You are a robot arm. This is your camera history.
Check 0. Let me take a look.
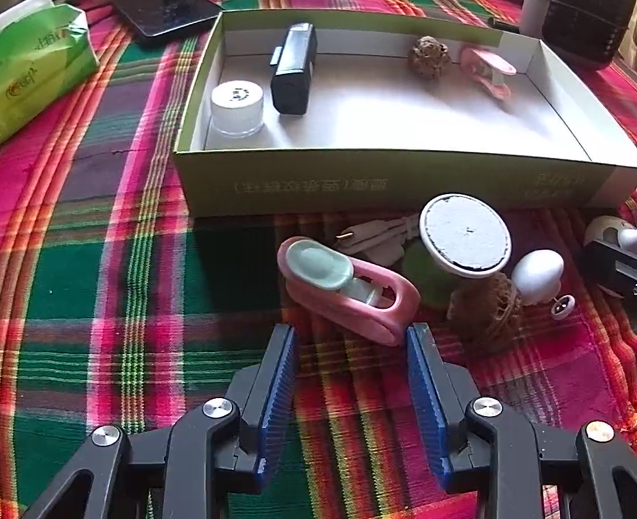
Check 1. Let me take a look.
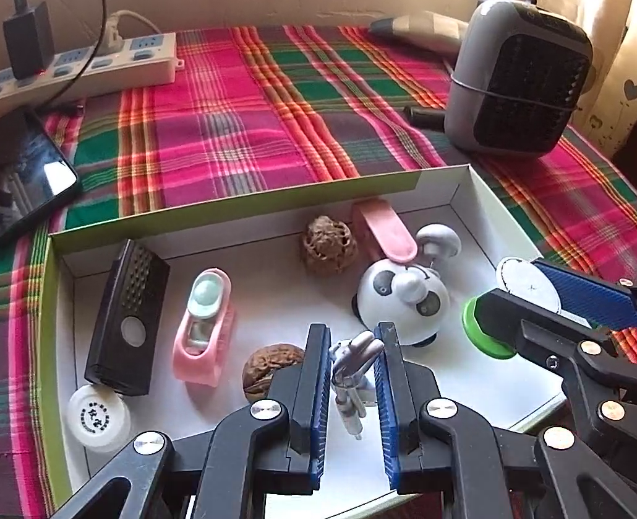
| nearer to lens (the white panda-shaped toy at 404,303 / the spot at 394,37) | the white panda-shaped toy at 404,303 |
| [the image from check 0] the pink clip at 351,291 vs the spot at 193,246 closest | the pink clip at 351,291 |
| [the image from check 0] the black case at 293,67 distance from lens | 17.7 cm |
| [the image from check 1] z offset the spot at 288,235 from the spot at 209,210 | 3.3 cm |
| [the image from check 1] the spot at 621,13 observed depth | 28.7 cm |
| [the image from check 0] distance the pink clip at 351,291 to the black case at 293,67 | 12.2 cm |
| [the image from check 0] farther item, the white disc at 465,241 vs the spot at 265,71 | the spot at 265,71 |
